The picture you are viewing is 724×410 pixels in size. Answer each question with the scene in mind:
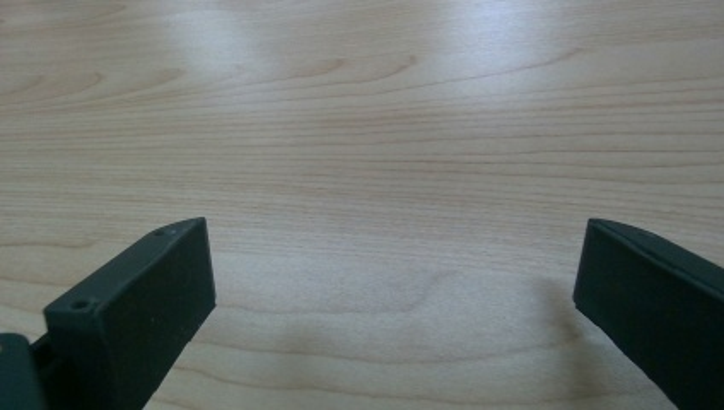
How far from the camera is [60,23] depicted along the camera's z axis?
0.234m

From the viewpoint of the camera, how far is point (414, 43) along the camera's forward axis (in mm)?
165

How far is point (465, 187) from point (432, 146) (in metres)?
0.021

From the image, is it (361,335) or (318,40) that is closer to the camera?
(361,335)

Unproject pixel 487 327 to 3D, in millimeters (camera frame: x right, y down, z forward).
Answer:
(36, 34, 104)

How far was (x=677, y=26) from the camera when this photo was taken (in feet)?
0.471

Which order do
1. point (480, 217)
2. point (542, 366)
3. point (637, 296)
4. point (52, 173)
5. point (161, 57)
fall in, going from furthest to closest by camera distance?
point (161, 57)
point (52, 173)
point (480, 217)
point (542, 366)
point (637, 296)

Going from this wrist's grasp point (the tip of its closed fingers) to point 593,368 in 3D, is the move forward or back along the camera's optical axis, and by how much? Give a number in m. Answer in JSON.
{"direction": "back", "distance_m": 0.017}

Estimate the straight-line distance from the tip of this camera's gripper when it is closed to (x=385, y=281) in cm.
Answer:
1.6

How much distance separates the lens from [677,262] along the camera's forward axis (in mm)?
65

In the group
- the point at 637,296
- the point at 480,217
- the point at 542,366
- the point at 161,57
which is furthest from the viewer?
the point at 161,57

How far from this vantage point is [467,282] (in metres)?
0.111

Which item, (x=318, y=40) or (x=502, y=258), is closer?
(x=502, y=258)

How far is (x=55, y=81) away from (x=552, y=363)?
0.267 m

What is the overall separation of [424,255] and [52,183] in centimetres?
16.7

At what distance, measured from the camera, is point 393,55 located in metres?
0.164

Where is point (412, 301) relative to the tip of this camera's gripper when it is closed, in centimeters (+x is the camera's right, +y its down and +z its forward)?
(0.7, 2.0, -0.1)

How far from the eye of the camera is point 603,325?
0.265ft

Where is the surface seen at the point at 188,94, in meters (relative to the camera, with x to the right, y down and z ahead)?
(-0.082, -0.053, 0.176)

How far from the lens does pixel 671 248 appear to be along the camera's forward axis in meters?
0.070

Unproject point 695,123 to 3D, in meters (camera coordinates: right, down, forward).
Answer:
(0.112, -0.027, 0.123)

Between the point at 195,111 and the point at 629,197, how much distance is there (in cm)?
17.3

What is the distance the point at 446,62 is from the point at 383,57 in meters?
0.028

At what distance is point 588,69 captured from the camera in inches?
5.56

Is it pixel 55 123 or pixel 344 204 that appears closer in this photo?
pixel 344 204

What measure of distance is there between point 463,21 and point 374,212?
0.337 feet

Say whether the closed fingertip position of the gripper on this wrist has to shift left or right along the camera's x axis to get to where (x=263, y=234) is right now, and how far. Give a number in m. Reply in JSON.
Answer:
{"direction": "left", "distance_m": 0.043}
